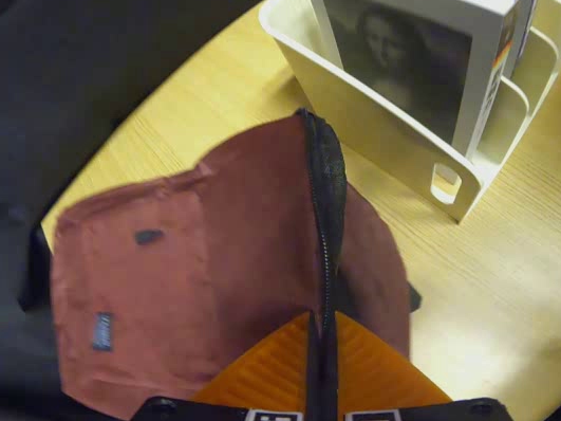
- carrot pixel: No carrot visible
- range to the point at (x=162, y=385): 27 centimeters
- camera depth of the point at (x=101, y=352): 29 centimeters
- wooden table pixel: (x=556, y=262)
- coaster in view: N
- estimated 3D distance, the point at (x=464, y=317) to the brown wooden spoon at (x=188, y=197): Brown wooden spoon not found
